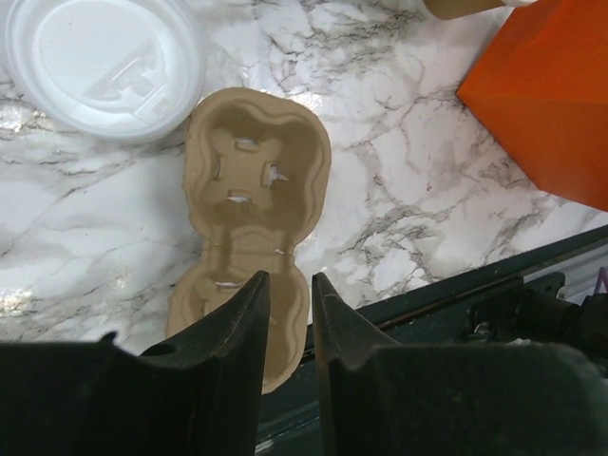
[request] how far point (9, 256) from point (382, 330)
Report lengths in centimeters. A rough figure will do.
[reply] ~25 cm
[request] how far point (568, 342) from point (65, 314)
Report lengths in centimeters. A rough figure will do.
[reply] ~49 cm
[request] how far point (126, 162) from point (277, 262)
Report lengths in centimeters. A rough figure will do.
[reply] ~12 cm
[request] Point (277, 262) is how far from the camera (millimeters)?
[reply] ~272 mm
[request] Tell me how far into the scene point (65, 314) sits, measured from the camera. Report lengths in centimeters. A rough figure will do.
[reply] ~25 cm
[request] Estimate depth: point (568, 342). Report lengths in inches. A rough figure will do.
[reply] ~16 in
